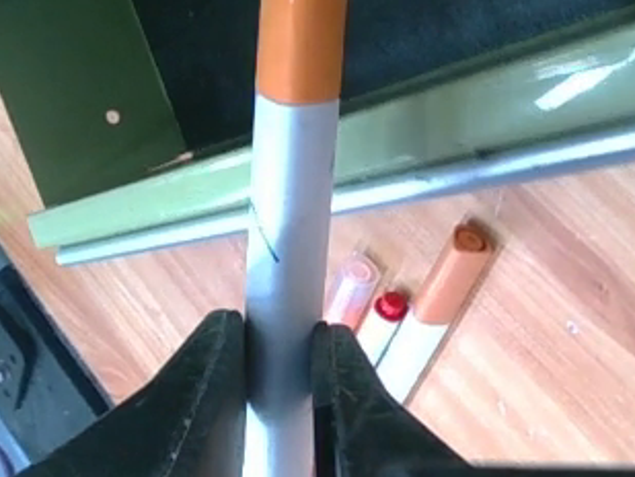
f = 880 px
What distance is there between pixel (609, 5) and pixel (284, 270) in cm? 9.1 cm.
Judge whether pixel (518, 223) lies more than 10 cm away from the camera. Yes.
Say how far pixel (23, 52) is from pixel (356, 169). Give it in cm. 14.5 cm.
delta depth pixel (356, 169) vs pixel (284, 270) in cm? 2.3 cm.
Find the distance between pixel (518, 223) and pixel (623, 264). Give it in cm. 3.0 cm.
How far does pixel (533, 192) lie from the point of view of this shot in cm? 22.3 cm.
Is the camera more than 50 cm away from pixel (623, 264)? No.
